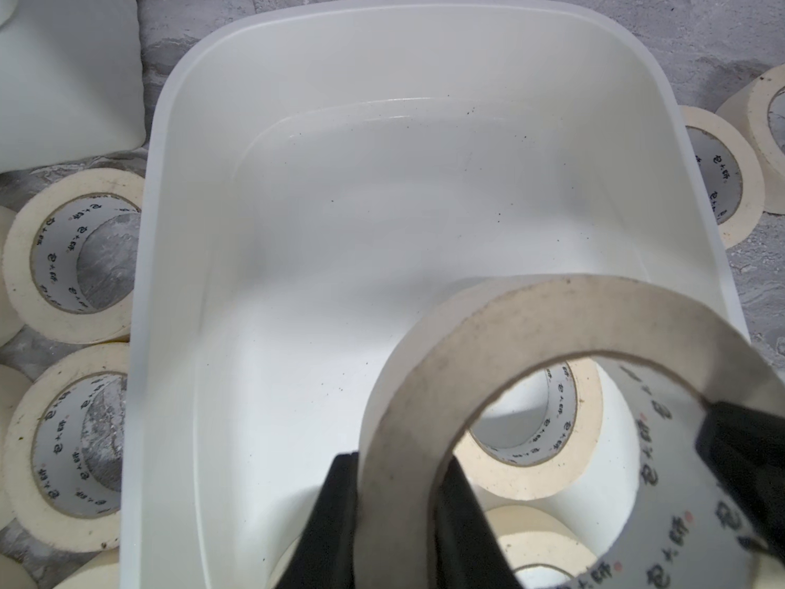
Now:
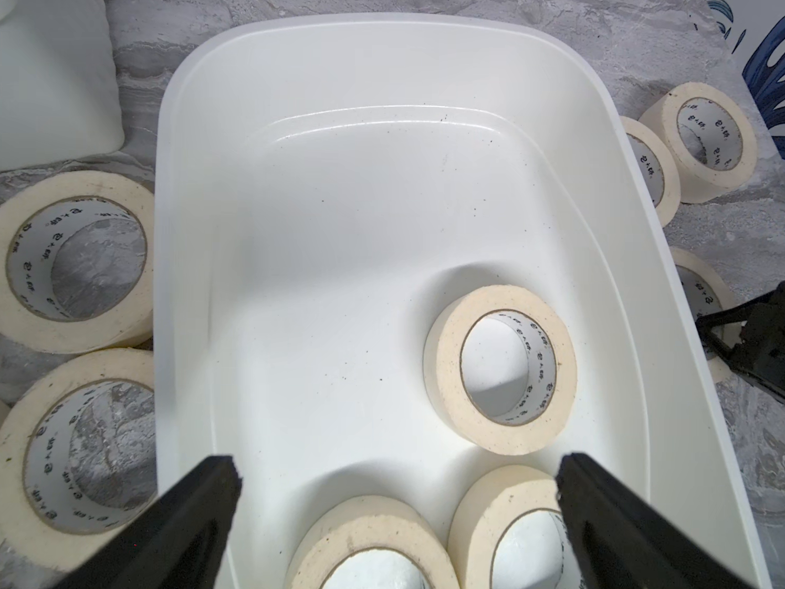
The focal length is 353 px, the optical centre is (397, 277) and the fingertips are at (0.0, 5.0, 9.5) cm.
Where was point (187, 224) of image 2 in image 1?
[181, 223]
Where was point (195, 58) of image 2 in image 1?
[193, 54]
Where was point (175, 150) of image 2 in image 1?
[168, 151]
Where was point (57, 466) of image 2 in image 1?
[67, 446]
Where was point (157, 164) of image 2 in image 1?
[148, 166]
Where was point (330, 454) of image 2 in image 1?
[319, 467]
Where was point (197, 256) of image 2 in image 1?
[190, 256]
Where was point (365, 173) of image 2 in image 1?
[379, 172]
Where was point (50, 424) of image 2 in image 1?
[59, 408]
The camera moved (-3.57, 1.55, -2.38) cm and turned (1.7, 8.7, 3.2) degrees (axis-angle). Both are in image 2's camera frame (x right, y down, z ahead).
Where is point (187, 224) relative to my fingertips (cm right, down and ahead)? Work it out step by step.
Same point in image 1: (181, 223)
Lens distortion: small
With the camera's turn undone = (181, 223) rotated by (-1.7, -8.7, -3.2) degrees = (97, 243)
Disparity in x = 97 - 187 = -90 px
Pixels from centre = 97 - 397 = -300 px
Depth = (focal length × move right - pixels from centre × move ahead) / disparity = (353 × (-3.57) - (-300) × (-2.38)) / (-90) = (-1260.21 - 714) / (-90) = -1974.21 / (-90) = 21.9 cm
Right of the camera ≈ -13.0 cm
Down from the camera ≈ -3.1 cm
From the fingertips = (right, down, depth) - fingertips = (-13.0, -3.1, 21.9) - (0.0, 5.0, 9.5) = (-13.0, -8.1, 12.4) cm
If I closed now, would that point be between the fingertips? no
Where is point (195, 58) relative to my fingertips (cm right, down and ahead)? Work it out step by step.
Same point in image 1: (193, 54)
Lens distortion: small
With the camera's turn undone = (193, 54) rotated by (-1.7, -8.7, -3.2) degrees = (105, 59)
Disparity in x = 105 - 195 = -90 px
Pixels from centre = 105 - 397 = -292 px
Depth = (focal length × move right - pixels from centre × move ahead) / disparity = (353 × (-3.57) - (-292) × (-2.38)) / (-90) = (-1260.21 - 694.96) / (-90) = -1955.17 / (-90) = 21.7 cm
Right of the camera ≈ -12.4 cm
Down from the camera ≈ -12.6 cm
From the fingertips = (right, down, depth) - fingertips = (-12.4, -12.6, 21.7) - (0.0, 5.0, 9.5) = (-12.4, -17.6, 12.2) cm
If I closed now, would that point be between the fingertips? no
